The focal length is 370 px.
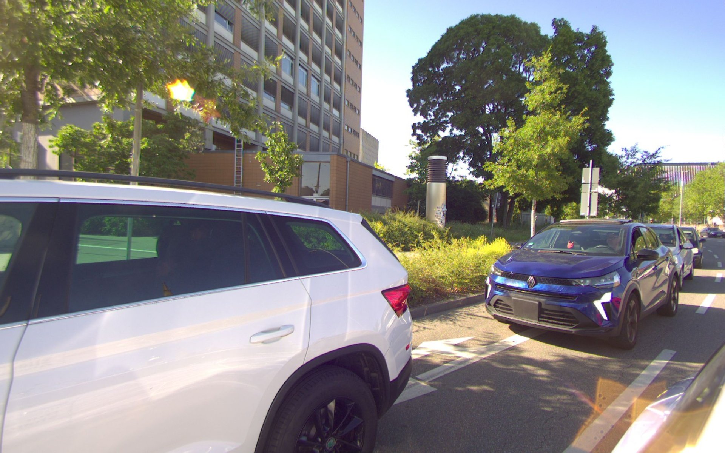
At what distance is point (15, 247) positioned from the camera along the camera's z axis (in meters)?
1.29

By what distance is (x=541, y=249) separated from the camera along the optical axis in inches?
216

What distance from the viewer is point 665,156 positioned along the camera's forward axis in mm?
27166

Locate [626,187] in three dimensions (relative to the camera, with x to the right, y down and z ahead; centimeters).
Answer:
(1341, -166, 1873)

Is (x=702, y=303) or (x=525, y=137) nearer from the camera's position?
(x=702, y=303)

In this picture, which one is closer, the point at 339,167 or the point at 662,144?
the point at 339,167

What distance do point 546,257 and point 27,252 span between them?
16.9 feet

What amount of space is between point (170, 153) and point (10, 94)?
1794 centimetres

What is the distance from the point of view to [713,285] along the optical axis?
31.4ft

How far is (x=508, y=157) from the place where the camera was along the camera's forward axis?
11691 mm

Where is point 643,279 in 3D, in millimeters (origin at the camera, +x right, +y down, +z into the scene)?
(3764, 720, 4931)

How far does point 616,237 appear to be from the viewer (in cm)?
587

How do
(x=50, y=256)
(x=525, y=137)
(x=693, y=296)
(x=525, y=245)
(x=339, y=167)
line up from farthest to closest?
(x=339, y=167) → (x=525, y=137) → (x=693, y=296) → (x=525, y=245) → (x=50, y=256)

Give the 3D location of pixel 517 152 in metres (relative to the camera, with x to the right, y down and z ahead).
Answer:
(4.67, -1.96, 10.97)

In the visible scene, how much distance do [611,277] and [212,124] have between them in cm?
529

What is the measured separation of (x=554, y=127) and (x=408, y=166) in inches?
492

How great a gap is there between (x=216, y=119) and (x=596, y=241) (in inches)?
271

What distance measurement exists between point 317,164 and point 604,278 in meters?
21.9

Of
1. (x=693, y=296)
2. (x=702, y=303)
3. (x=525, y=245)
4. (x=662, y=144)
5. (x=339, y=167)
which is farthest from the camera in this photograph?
(x=662, y=144)

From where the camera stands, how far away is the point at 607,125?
93.3 feet

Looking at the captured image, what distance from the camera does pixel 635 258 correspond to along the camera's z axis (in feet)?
15.6

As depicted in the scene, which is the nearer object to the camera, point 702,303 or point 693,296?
point 702,303

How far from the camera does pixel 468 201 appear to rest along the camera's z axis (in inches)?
1625
